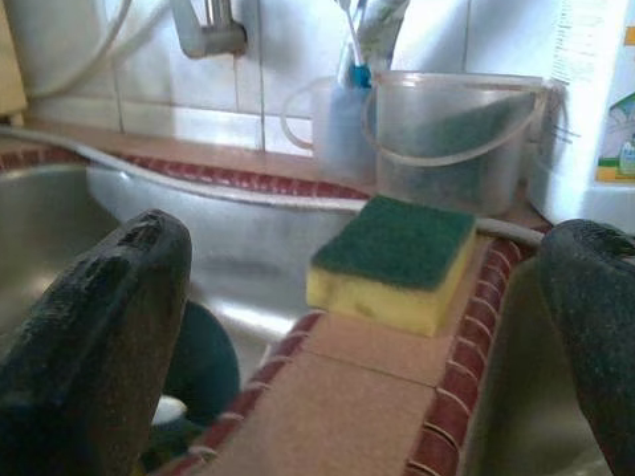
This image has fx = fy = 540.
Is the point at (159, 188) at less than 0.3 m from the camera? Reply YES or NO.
NO.

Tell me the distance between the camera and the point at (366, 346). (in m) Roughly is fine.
0.25 m.

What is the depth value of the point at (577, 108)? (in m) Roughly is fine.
0.32 m.

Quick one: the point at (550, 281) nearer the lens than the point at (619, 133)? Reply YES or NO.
YES.

